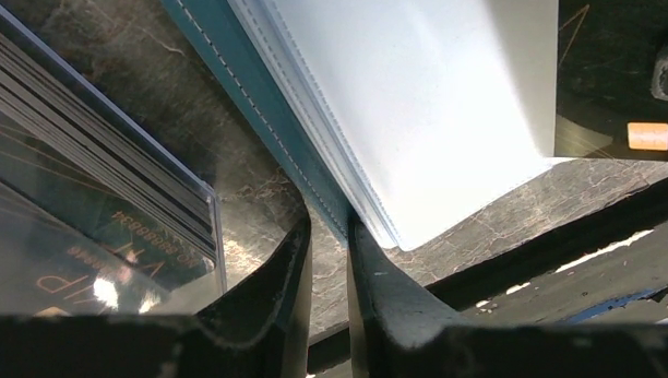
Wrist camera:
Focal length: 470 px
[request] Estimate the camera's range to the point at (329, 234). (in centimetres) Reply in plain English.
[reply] The point at (329, 234) lies at roughly 15.5 cm from the camera.
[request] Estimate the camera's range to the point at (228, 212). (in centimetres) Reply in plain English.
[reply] The point at (228, 212) lies at roughly 13.8 cm from the camera.
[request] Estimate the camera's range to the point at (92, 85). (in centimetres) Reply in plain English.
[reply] The point at (92, 85) lies at roughly 9.9 cm from the camera.
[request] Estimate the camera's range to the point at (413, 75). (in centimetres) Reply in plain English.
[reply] The point at (413, 75) lies at roughly 10.4 cm from the camera.
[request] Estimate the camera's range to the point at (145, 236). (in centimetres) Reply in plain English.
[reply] The point at (145, 236) lies at roughly 10.0 cm from the camera.
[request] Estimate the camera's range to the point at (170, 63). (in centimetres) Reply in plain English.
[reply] The point at (170, 63) lies at roughly 10.0 cm from the camera.
